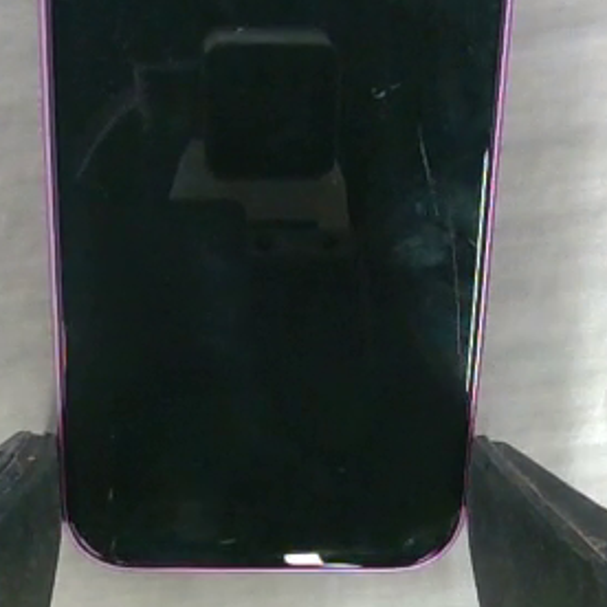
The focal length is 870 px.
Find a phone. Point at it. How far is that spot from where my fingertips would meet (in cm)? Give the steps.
Where the fingertips would meet: at (266, 458), depth ≈ 14.9 cm
Phone: at (276, 29), depth ≈ 12.8 cm
Forward = object depth - fingertip depth = 12.8 - 14.9 = -2.1 cm
Right of the fingertips ≈ 0.2 cm
Down from the fingertips ≈ -6.6 cm
Straight-line distance = sqrt(forward^2 + right^2 + down^2) = sqrt((-2.1)^2 + 0.2^2 + (-6.6)^2) = 6.9 cm
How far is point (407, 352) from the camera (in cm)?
14.0
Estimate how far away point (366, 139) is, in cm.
13.2
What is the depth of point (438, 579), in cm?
16.2
